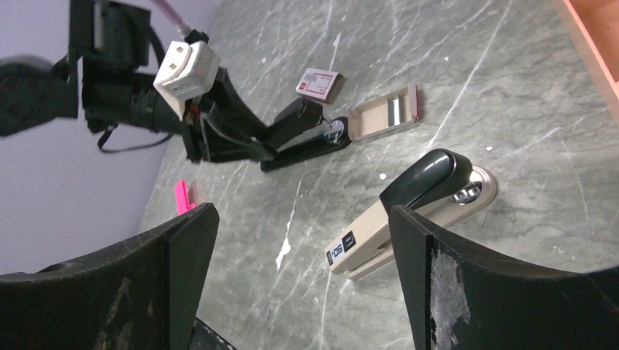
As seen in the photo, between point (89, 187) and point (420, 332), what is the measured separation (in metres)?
0.76

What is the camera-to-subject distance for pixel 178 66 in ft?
0.86

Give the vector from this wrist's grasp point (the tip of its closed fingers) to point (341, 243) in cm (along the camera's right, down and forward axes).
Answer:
(2.9, 4.1, 12.4)

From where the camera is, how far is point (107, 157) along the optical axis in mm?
692

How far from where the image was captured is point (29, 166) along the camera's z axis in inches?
23.69

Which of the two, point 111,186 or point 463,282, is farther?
point 111,186

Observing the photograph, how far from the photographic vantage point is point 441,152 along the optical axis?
216mm

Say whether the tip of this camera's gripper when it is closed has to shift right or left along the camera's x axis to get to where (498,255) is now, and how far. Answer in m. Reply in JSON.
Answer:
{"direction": "right", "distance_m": 0.054}

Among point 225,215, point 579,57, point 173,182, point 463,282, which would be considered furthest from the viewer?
point 173,182

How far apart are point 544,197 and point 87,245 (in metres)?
0.80

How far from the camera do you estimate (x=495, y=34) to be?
11.10 inches

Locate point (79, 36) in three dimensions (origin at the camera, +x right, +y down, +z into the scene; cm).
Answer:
(-22.3, -12.9, 29.6)

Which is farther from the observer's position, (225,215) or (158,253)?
(225,215)

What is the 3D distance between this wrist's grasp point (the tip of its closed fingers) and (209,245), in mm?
44

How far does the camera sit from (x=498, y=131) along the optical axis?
25.3 cm

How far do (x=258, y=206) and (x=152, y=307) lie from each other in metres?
0.35

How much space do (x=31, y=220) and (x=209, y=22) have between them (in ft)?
2.05

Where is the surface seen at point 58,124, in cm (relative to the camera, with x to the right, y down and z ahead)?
(-51.8, -9.9, 63.2)

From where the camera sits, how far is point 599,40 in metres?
0.22

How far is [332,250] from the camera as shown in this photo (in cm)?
28.2

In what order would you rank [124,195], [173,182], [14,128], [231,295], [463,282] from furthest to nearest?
[124,195] → [173,182] → [231,295] → [14,128] → [463,282]

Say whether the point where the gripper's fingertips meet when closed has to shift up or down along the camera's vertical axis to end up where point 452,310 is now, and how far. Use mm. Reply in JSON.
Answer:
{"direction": "down", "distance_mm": 17}

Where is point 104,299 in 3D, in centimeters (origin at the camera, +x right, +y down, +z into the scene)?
(-4.7, 2.8, 7.0)

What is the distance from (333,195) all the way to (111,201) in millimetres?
588

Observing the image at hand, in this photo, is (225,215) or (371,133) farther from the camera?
(225,215)

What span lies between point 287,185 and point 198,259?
0.28 m

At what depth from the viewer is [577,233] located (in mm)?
200
